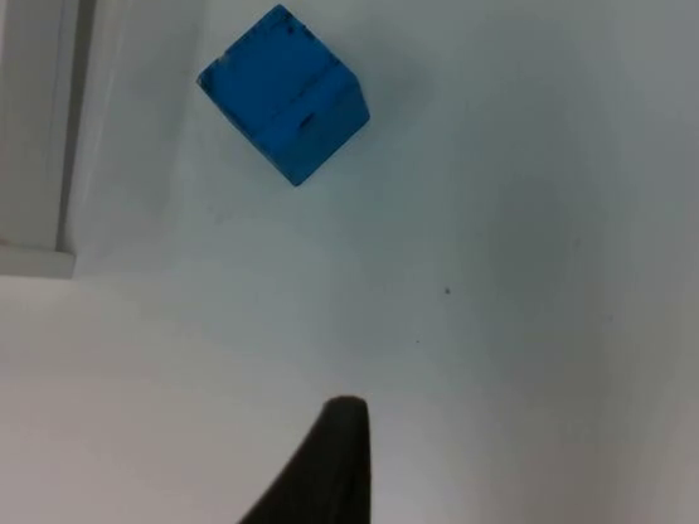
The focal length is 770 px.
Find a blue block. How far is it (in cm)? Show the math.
Pixel: (278, 83)
Edge pixels: (238, 41), (338, 146)
Apparent size = √((338 - 238)² + (146 - 41)²) = 145 px
True size ≈ 6.4 cm
Distance from the camera = focal length × true size / apparent size = 770 × 6.4 / 145 = 34.0 cm
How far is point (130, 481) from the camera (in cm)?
33.5
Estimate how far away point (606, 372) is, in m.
0.33
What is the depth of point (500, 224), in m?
0.35
